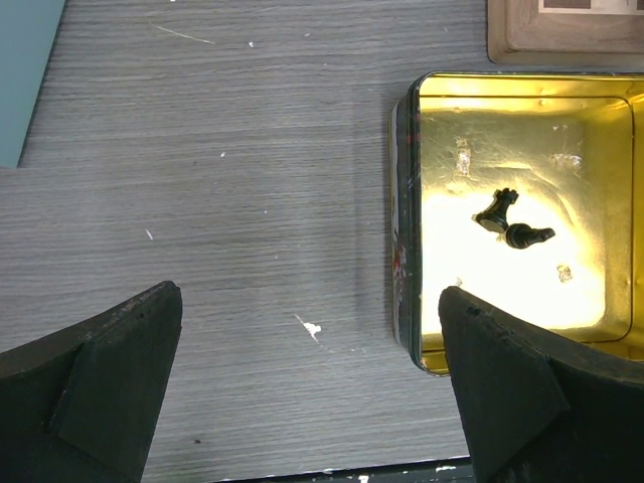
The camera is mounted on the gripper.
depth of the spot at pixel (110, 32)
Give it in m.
Around 0.269 meters.
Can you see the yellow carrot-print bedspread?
No.
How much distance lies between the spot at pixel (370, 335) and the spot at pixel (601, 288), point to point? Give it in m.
Around 0.165 meters.
